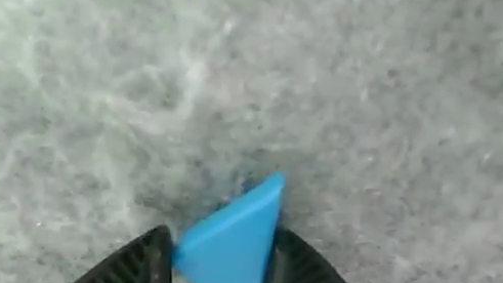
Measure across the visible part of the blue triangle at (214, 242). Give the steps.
Real size ≈ 2.2 cm
Edge pixels: (182, 236), (270, 255)
Size in the image = √((270 − 182)² + (255 − 236)²) = 90 px
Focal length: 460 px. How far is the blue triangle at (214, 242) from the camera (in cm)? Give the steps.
Depth = focal length × real size / size in the image = 460 × 2.2 / 90 = 11.2 cm
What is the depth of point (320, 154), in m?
0.109
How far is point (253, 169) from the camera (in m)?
0.112
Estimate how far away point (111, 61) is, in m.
0.101
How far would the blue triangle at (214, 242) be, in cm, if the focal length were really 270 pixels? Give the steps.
Depth = focal length × real size / size in the image = 270 × 2.2 / 90 = 6.6 cm
